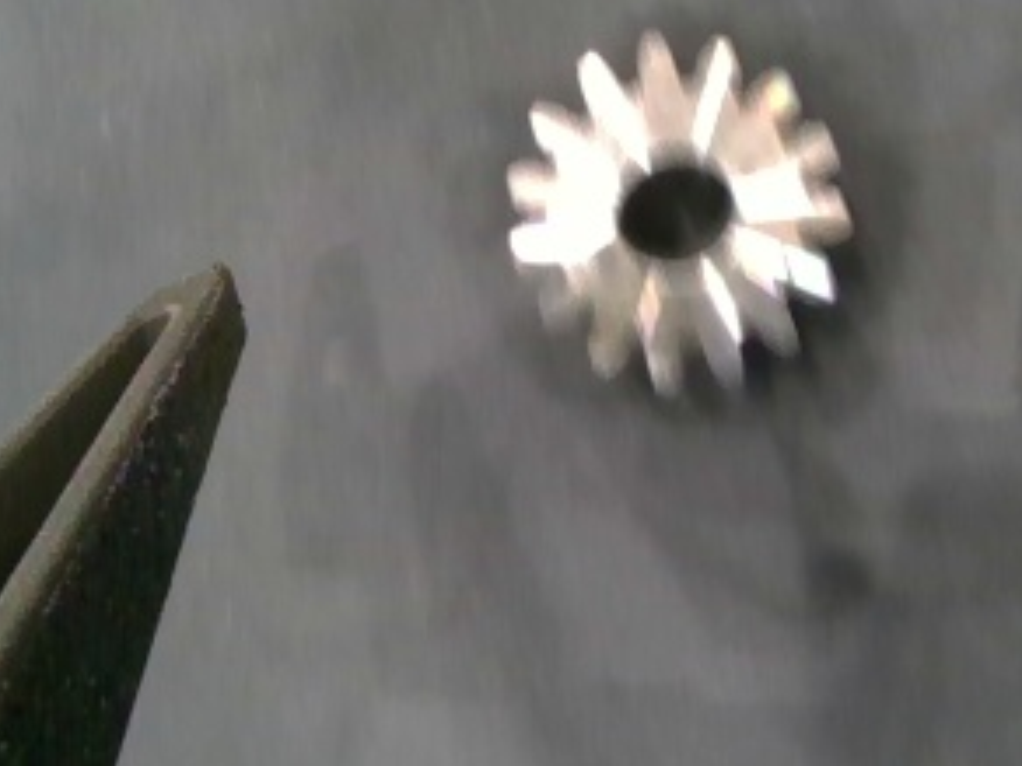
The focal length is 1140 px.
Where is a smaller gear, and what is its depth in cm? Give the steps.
Location: (677, 218)
Edges: (570, 323), (795, 98)
Apparent size = sqrt((795 - 570)**2 + (323 - 98)**2) = 318 px
Physical size ~ 3.9 cm
Distance from the camera = focal length * physical size / apparent size = 1140 * 3.9 / 318 = 14.0 cm
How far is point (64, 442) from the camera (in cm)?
9.5
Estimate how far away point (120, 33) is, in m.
0.166
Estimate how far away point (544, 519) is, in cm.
17.8
